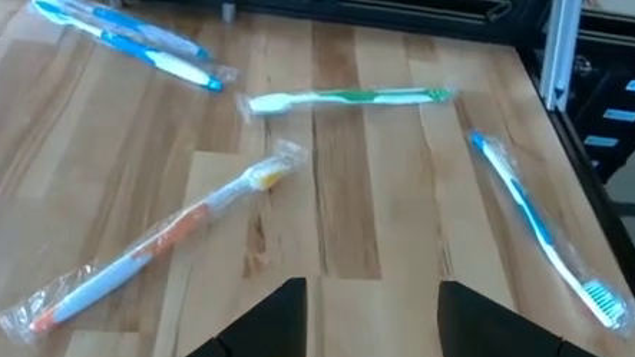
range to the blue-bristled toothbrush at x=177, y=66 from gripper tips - 0.35 m.
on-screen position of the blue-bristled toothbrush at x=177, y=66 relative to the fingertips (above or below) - Above.
